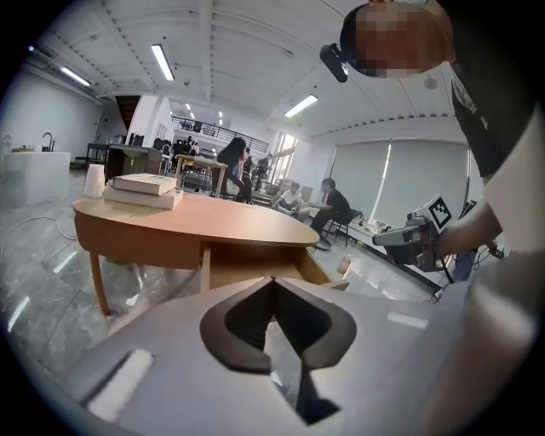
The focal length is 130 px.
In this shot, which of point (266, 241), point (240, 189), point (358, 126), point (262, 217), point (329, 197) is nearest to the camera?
point (266, 241)

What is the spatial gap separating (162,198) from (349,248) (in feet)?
8.761

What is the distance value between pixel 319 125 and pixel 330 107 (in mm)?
1015

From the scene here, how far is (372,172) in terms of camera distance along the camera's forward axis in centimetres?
258.3

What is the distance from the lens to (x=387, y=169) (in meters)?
2.245

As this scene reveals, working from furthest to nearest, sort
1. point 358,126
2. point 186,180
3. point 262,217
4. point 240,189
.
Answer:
point 186,180, point 358,126, point 240,189, point 262,217

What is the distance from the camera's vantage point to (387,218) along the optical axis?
2194 millimetres

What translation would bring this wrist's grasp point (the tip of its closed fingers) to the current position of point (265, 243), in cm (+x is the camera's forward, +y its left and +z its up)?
(24.7, 2.7, -2.5)

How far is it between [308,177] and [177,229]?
184.59 inches

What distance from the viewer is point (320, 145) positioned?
4039mm

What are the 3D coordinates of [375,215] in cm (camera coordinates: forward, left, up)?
(243.3, -232.6, 0.9)

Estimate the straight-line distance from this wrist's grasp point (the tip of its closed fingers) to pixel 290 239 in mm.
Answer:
312

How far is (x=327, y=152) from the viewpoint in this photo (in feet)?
12.338

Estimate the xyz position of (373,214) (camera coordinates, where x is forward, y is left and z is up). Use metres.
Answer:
(2.488, -2.299, 0.028)

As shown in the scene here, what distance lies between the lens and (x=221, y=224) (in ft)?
1.240

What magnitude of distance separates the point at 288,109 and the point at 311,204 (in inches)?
113.38

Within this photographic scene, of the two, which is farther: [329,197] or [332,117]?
[332,117]

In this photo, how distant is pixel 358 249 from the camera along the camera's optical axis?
2215 millimetres

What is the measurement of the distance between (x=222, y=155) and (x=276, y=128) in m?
3.327

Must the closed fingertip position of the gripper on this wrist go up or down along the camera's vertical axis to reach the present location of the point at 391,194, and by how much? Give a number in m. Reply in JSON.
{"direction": "up", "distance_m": 0.501}

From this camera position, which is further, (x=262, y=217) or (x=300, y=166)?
(x=300, y=166)

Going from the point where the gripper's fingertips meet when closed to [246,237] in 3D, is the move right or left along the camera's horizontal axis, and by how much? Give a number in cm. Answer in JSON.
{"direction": "left", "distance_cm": 7.8}

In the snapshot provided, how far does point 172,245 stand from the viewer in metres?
0.262

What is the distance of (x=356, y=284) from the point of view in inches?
42.47

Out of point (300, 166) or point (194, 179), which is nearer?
point (194, 179)

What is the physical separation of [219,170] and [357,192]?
317.0 cm

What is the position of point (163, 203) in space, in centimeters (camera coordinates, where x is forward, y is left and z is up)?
(33.8, 34.3, 3.6)
